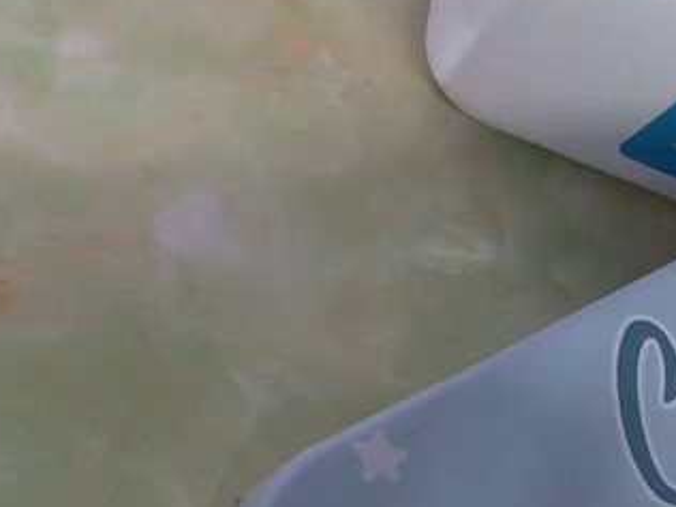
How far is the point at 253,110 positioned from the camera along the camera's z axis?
19.2cm

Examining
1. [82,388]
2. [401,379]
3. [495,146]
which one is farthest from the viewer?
[495,146]

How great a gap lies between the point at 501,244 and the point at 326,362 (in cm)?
5.4

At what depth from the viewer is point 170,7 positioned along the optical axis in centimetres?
19.6

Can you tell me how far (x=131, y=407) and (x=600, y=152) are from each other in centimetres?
12.2

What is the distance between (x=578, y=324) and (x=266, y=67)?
4.60 inches

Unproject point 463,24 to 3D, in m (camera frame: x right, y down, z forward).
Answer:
(0.028, -0.050, 0.187)

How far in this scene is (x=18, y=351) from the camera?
6.11 inches

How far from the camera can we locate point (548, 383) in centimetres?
9.9

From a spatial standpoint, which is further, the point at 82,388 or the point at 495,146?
the point at 495,146

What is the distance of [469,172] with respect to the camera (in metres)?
0.205

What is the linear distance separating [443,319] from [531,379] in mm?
87

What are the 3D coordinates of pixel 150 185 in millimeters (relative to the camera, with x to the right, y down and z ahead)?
(-38, -14, 177)

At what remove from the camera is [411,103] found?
8.16 inches

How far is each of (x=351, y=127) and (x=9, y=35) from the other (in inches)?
2.97

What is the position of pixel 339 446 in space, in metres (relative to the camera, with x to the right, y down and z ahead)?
(0.000, 0.021, 0.089)

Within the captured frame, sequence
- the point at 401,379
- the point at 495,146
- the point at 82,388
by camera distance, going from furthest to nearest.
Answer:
the point at 495,146 → the point at 401,379 → the point at 82,388

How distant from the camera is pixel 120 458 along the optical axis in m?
0.153

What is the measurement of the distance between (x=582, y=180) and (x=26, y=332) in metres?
0.138

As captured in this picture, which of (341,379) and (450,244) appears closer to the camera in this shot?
(341,379)

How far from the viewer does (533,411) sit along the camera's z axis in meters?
0.097

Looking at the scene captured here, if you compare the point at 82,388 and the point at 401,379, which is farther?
the point at 401,379

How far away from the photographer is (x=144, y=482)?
0.153 m
